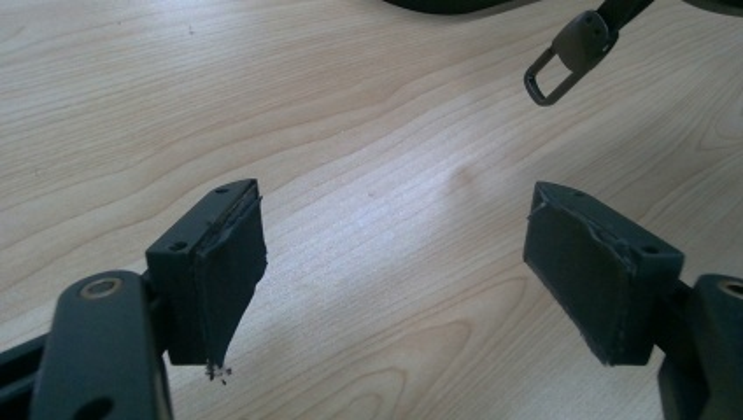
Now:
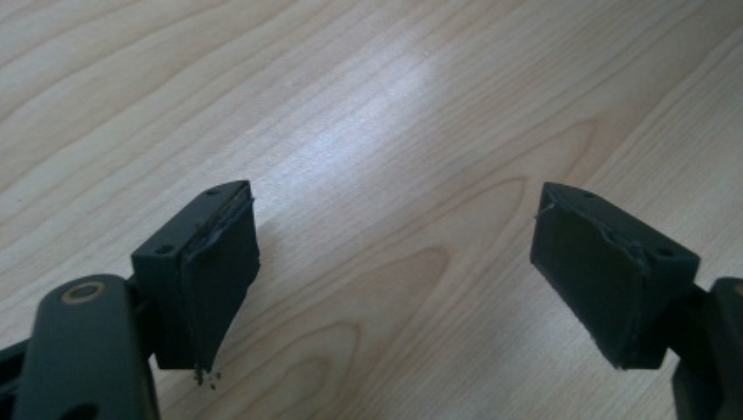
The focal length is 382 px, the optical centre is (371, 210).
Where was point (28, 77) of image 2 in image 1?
[200, 171]
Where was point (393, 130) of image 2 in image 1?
[435, 234]
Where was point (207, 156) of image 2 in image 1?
[308, 237]
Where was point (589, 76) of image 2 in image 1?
hidden
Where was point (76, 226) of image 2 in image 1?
hidden
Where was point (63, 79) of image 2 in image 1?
[221, 174]
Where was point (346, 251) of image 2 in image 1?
[398, 316]
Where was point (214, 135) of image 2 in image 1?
[314, 223]
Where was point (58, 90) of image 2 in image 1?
[216, 181]
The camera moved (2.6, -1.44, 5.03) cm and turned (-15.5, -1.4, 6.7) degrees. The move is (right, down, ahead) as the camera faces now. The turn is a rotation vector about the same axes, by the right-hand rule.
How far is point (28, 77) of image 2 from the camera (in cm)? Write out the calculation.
Same point in image 1: (200, 171)
Lens distortion: small
Corrected for the turn = (200, 171) rotated by (15.5, 1.4, -6.7) degrees = (192, 84)
Disparity in x = 192 - 28 = 164 px
Pixels from centre = 192 - 371 = -179 px
Depth = (focal length × move right - pixels from centre × move ahead) / disparity = (382 × 2.6 - (-179) × 5.03) / 164 = (993.2 - (-900.37)) / 164 = 1893.57 / 164 = 11.5 cm
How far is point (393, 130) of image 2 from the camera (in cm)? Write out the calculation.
Same point in image 1: (435, 234)
Lens distortion: small
Corrected for the turn = (435, 234) rotated by (15.5, 1.4, -6.7) degrees = (442, 121)
Disparity in x = 442 - 393 = 49 px
Pixels from centre = 442 - 371 = 71 px
Depth = (focal length × move right - pixels from centre × move ahead) / disparity = (382 × 2.6 - 71 × 5.03) / 49 = (993.2 - 357.13) / 49 = 636.07 / 49 = 13.0 cm
